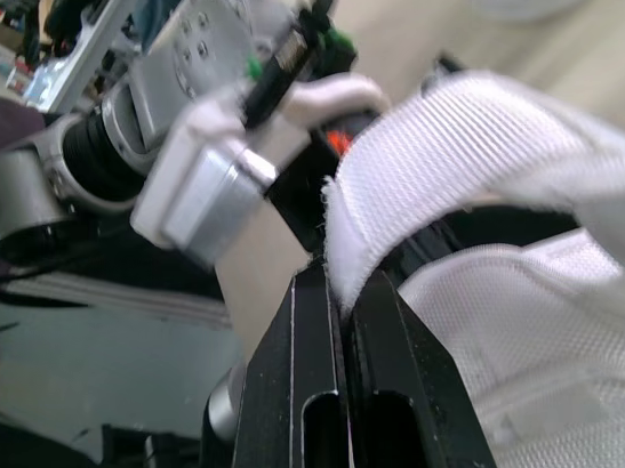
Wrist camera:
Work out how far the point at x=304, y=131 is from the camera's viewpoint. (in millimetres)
Around 147 mm
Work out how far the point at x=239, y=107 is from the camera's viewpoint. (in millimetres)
Around 122 mm
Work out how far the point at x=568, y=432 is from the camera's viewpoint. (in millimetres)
Around 87 mm
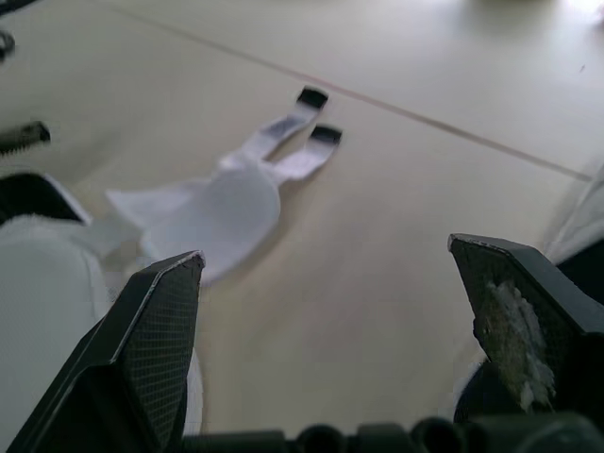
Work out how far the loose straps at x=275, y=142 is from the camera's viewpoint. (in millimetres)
Around 292 mm
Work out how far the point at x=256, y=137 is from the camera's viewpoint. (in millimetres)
Around 294 mm
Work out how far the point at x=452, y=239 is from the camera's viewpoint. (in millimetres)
Around 104 mm
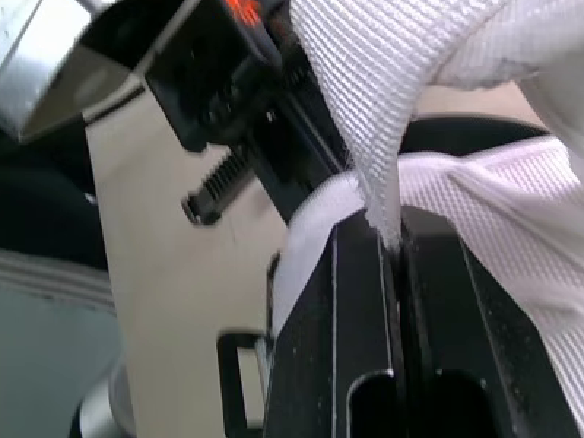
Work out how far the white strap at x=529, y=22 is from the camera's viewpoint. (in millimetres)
Around 63 mm
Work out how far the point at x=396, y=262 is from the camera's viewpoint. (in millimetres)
Around 83 mm
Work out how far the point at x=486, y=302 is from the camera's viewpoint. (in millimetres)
Around 70 mm
